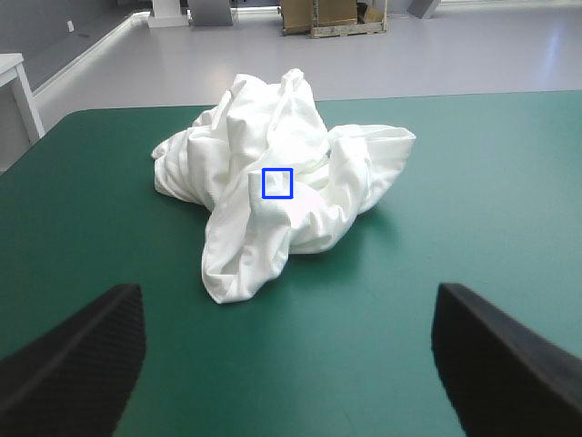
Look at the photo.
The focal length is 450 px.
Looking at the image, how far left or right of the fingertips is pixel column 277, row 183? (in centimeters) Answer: Probably 0.7 cm to the left.
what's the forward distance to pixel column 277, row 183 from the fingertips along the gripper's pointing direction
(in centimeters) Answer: 20.2 cm or so.
